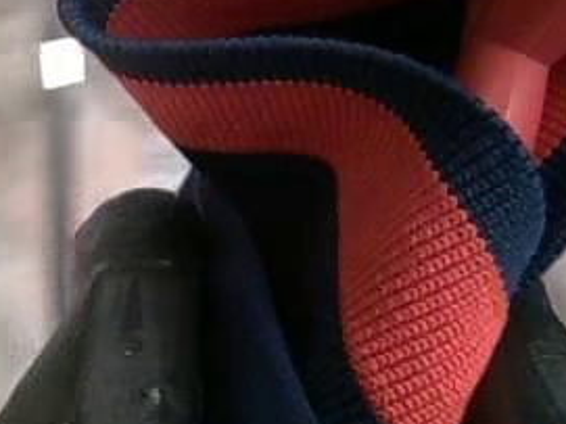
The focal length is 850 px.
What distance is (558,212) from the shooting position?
70 millimetres

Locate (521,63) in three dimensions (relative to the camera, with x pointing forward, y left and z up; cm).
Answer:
(6.9, -1.9, 1.2)

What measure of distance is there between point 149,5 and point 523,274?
39 millimetres

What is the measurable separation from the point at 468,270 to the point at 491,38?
21mm

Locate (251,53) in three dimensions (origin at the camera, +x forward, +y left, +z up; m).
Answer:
(0.062, 0.002, 0.012)

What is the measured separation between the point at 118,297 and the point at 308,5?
30 millimetres

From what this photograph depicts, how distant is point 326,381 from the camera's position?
6.4 centimetres

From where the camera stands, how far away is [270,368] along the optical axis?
0.212 feet

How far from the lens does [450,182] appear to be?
2.38 inches

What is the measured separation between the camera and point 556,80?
0.070 metres

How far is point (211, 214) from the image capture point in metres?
0.080

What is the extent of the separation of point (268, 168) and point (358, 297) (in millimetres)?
15

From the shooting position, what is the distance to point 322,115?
0.065 meters

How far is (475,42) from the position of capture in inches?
2.79

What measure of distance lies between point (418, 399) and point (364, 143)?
0.019 m

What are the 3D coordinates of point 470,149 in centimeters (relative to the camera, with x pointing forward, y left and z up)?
(6.0, -1.3, 0.4)

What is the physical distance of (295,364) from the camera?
0.066 m
